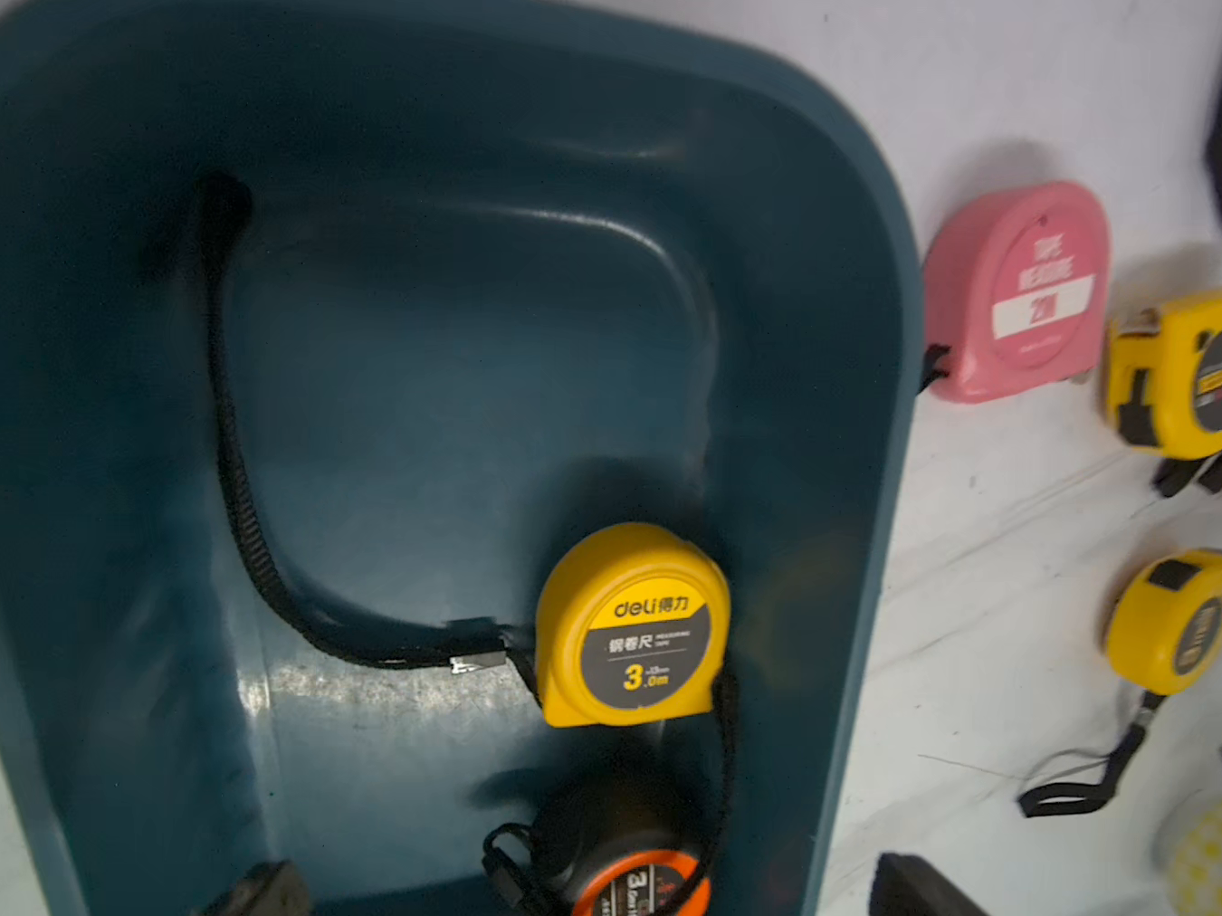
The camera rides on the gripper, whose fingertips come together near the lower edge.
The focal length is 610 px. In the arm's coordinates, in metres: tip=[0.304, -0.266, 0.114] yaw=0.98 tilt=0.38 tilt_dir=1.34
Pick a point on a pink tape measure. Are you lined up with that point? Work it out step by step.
Pink tape measure: pixel (1020, 258)
Spot straight below the gripper: (452, 618)
Gap right in the picture ~ 0.168 m
Gap up in the picture ~ 0.092 m
Picture right, in the arm's axes = (cos(yaw), sin(yaw)) = (cos(0.98), sin(0.98)) = (0.557, 0.830)
Picture up, in the arm's axes = (-sin(yaw), cos(yaw)) = (-0.830, 0.557)
Move = gap right * picture right + gap up * picture up = 0.168 * (0.557, 0.830) + 0.092 * (-0.830, 0.557) = (0.017, 0.191) m
Target = tip + move = (0.304, -0.266) + (0.017, 0.191) = (0.321, -0.075) m
Distance to move = sqrt(0.017**2 + 0.191**2) = 0.192 m
Lined up (within 0.02 m)? 0.192 >= 0.02, so no
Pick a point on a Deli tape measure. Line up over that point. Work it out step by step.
Deli tape measure: pixel (1170, 620)
Spot straight below the gripper: (452, 618)
Gap right in the picture ~ 0.304 m
Gap up in the picture ~ -0.040 m
Picture right, in the arm's axes = (cos(yaw), sin(yaw)) = (cos(0.98), sin(0.98)) = (0.557, 0.830)
Picture up, in the arm's axes = (-sin(yaw), cos(yaw)) = (-0.830, 0.557)
Move = gap right * picture right + gap up * picture up = 0.304 * (0.557, 0.830) + (-0.040) * (-0.830, 0.557) = (0.203, 0.230) m
Target = tip + move = (0.304, -0.266) + (0.203, 0.230) = (0.507, -0.036) m
Distance to move = sqrt(0.203**2 + 0.230**2) = 0.307 m
Lined up before the move (within 0.02 m)? 0.307 >= 0.02, so no
